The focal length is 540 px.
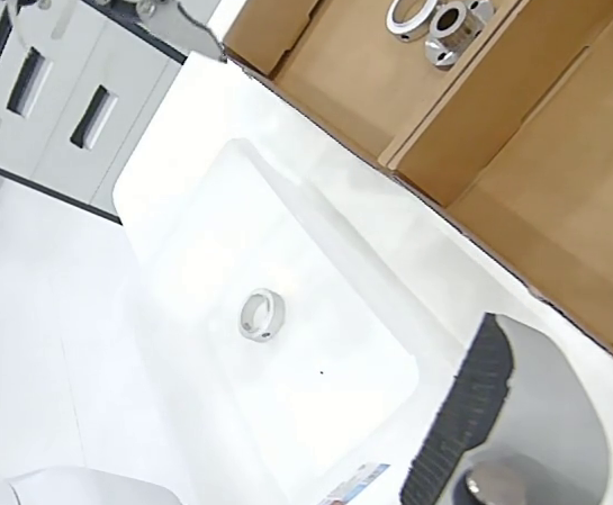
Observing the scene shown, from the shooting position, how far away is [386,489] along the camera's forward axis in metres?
0.36

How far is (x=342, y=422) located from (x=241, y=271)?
0.21m

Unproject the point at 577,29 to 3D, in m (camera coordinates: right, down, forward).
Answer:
(0.166, -0.138, 0.381)

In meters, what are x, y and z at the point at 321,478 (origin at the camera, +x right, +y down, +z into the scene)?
(0.008, 0.175, 0.407)

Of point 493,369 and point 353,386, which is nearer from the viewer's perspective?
point 493,369

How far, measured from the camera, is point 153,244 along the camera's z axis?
75.0 cm

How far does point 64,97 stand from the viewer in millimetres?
974

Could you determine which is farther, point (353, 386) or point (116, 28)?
point (116, 28)

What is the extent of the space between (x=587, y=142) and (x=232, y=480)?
38.3 cm

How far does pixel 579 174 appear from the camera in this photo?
0.36 metres

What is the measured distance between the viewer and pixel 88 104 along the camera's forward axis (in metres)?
1.01

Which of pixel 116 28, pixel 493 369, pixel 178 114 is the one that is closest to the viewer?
pixel 493 369

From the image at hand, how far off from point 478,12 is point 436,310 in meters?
0.23

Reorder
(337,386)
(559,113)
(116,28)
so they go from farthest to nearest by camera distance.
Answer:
(116,28), (337,386), (559,113)

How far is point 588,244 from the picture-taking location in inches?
13.47

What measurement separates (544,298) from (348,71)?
12.74 inches

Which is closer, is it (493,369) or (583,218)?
(493,369)

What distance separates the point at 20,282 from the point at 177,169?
332.2cm

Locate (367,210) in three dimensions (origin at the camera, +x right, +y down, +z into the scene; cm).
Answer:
(4.4, -3.4, 47.7)

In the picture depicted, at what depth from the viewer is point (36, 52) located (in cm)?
90.4

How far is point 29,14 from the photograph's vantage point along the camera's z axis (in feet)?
2.85

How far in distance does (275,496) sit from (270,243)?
0.24 meters

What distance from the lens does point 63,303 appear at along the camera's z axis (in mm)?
2876
